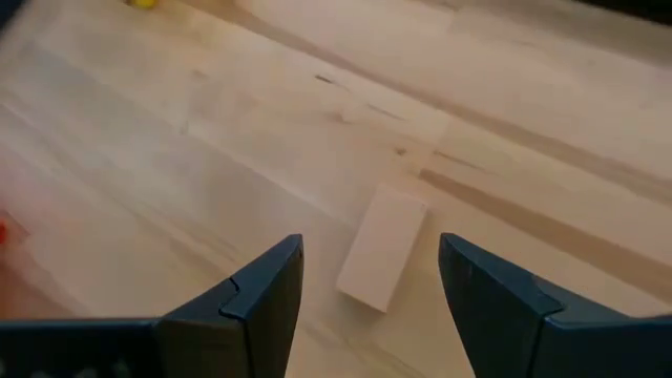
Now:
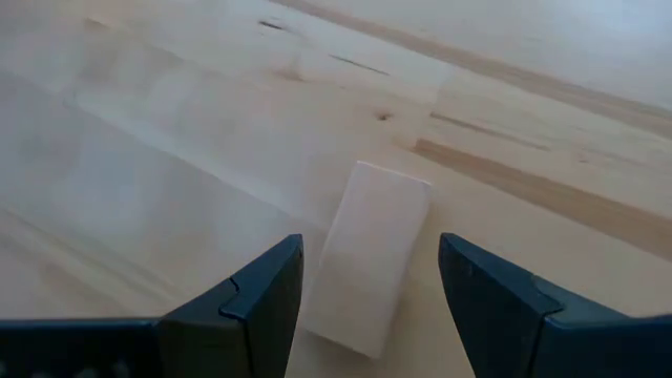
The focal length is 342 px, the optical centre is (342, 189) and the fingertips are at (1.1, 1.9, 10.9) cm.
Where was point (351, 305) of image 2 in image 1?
[369, 278]
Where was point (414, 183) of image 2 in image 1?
[414, 203]
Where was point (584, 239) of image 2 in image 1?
[535, 247]
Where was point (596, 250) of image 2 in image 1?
[543, 255]
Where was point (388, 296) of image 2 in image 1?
[395, 275]
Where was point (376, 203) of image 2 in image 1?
[389, 214]
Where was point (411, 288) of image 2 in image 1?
[410, 271]
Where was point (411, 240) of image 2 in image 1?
[411, 241]
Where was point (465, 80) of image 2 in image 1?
[460, 128]
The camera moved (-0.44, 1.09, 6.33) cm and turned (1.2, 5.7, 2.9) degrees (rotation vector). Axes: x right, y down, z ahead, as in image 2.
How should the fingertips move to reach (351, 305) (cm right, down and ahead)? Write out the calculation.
Match in image 1: (369, 278)
Lens distortion: small
Without the rotation = (369, 278) rotated by (-1.2, -5.7, -2.9) degrees = (340, 285)
Disparity in y = 285 - 305 = -20 px
Pixels from centre = 285 - 189 = 96 px
Depth = (focal length · move down - pixels from centre · move ahead) / disparity = (342 · 1.09 - 96 · 6.33) / (-20) = (372.78 - 607.68) / (-20) = -234.9 / (-20) = 11.7 cm
Right of the camera = (x - centre x) · depth / focal length = (351 - 342) · 11.7 / 342 = 0.3 cm
Down from the camera = (y - centre y) · depth / focal length = (305 - 189) · 11.7 / 342 = 4.0 cm
Offset = (right, down, depth) - fingertips = (0.3, 4.0, 11.7) - (1.1, 1.9, 10.9) = (-0.8, 2.1, 0.8) cm
Is that point where the fingertips would close? no
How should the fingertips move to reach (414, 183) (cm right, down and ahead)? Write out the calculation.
Match in image 1: (414, 203)
Lens distortion: small
Without the rotation = (414, 203) rotated by (-1.2, -5.7, -2.9) degrees = (380, 207)
Disparity in x = 380 - 414 = -34 px
Pixels from centre = 380 - 342 = 38 px
Depth = (focal length · move right - pixels from centre · move ahead) / disparity = (342 · (-0.44) - 38 · 6.33) / (-34) = (-150.48 - 240.54) / (-34) = -391.02 / (-34) = 11.5 cm
Right of the camera = (x - centre x) · depth / focal length = (414 - 342) · 11.5 / 342 = 2.4 cm
Down from the camera = (y - centre y) · depth / focal length = (183 - 189) · 11.5 / 342 = -0.2 cm
Offset = (right, down, depth) - fingertips = (2.4, -0.2, 11.5) - (1.1, 1.9, 10.9) = (1.3, -2.1, 0.6) cm
Is that point where the fingertips would close? maybe
